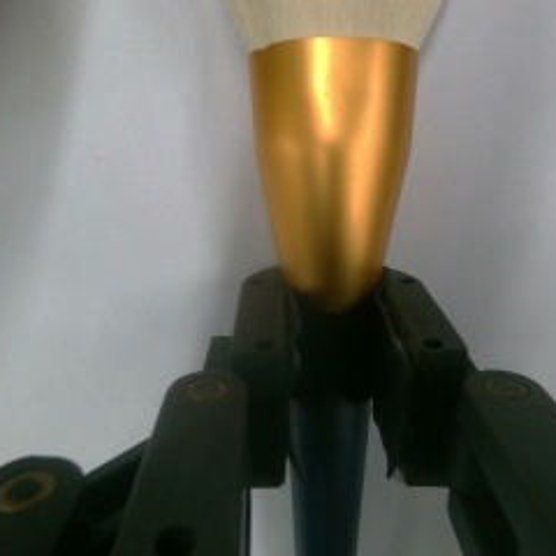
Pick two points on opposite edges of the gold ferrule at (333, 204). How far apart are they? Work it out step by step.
True size ≈ 4.1 cm
Edge pixels: (333, 38), (333, 311)
Apparent size = 311 - 38 = 273 px
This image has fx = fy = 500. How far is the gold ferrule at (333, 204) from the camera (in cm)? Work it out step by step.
Distance = focal length · true size / apparent size = 500 · 4.1 / 273 = 7.5 cm
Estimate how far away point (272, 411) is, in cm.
6.7
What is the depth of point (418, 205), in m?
0.11
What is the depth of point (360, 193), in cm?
7.6
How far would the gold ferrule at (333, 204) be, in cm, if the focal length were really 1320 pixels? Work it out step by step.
Distance = focal length · true size / apparent size = 1320 · 4.1 / 273 = 19.8 cm
